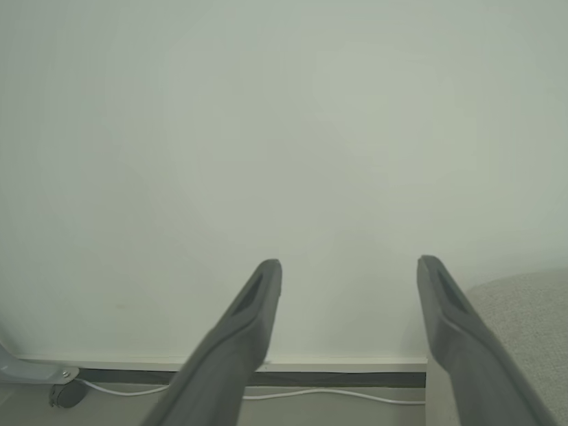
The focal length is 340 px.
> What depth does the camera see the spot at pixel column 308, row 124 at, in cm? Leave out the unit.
45.1
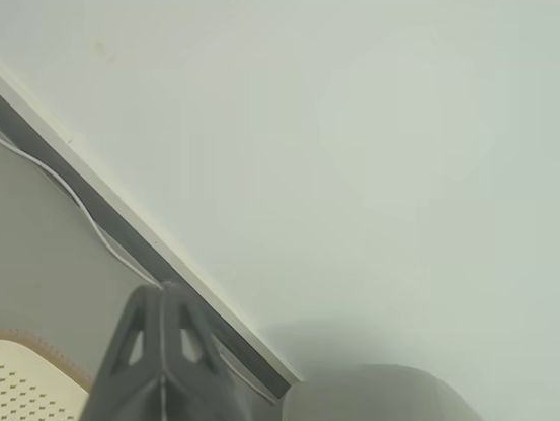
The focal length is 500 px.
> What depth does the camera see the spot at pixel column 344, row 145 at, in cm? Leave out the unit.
70.0
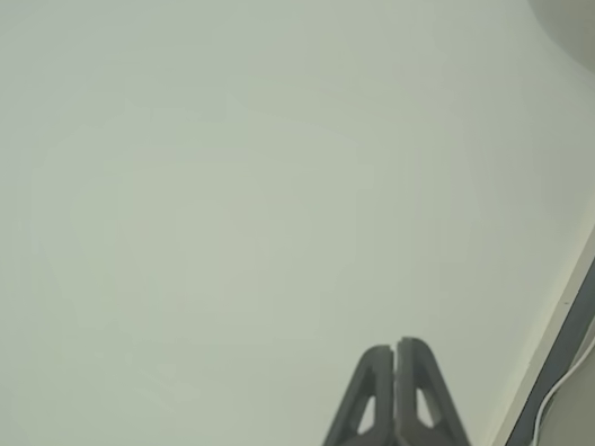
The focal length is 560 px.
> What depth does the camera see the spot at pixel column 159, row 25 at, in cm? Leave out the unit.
60.4
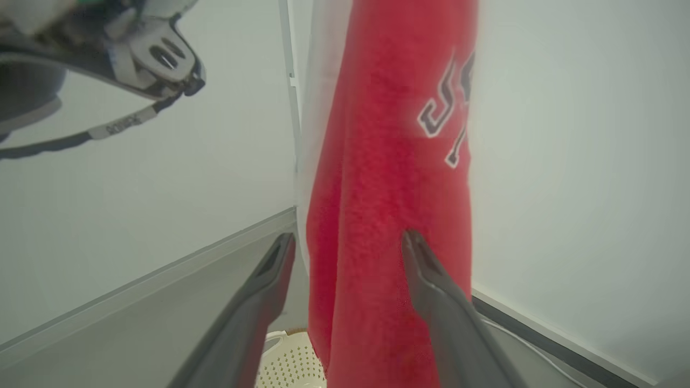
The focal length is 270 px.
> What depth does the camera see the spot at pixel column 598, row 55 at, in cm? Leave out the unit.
35.0
